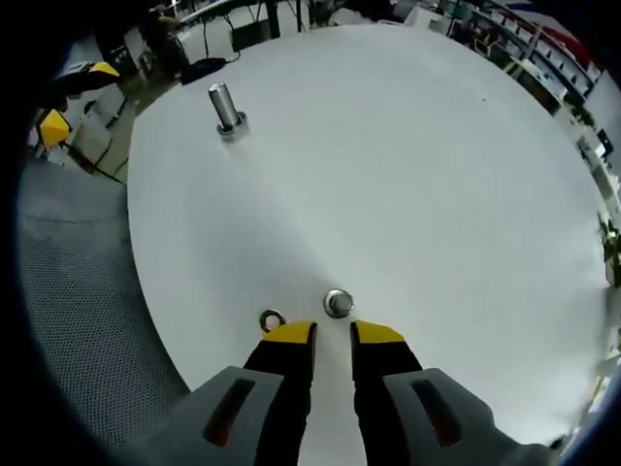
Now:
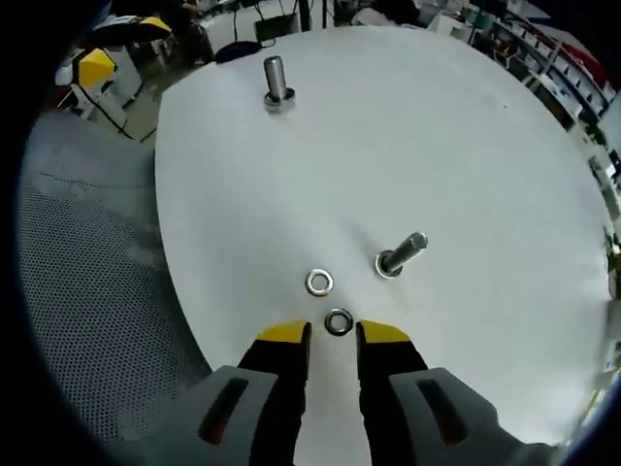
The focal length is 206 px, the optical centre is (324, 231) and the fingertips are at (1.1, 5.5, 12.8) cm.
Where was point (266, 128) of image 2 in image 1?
[222, 157]
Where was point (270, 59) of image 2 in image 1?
[214, 90]
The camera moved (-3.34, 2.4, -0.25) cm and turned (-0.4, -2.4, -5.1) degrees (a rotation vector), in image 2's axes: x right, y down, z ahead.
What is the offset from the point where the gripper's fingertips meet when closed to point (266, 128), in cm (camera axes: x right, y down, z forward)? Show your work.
Match in image 1: (222, 157)
Lens distortion: too large to triangulate
Estimated depth ≈ 19.5 cm
Right of the camera ≈ -6.3 cm
Down from the camera ≈ -11.0 cm
Offset = (right, down, depth) − fingertips = (-6.3, -11.0, 19.5) − (1.1, 5.5, 12.8) = (-7.4, -16.5, 6.7) cm
Between the fingers? no
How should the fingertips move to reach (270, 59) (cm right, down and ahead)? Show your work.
Match in image 1: (214, 90)
Lens distortion: too large to triangulate
Estimated depth ≈ 14.5 cm
Right of the camera ≈ -5.4 cm
Down from the camera ≈ -17.0 cm
Offset = (right, down, depth) − fingertips = (-5.4, -17.0, 14.5) − (1.1, 5.5, 12.8) = (-6.5, -22.5, 1.7) cm
Between the fingers? no
